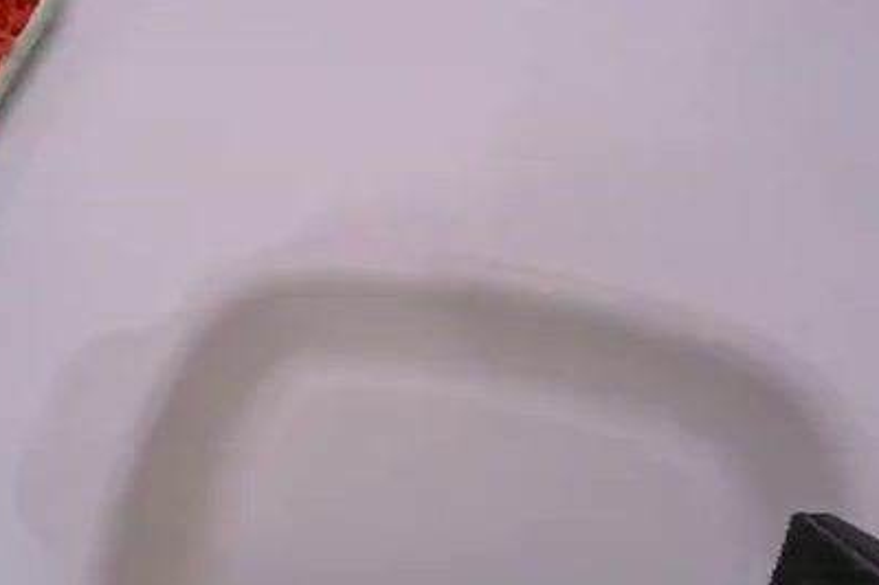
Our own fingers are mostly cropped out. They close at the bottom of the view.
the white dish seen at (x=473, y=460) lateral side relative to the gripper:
right
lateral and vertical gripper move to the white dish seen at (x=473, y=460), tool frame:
3.1 cm right and 9.6 cm down
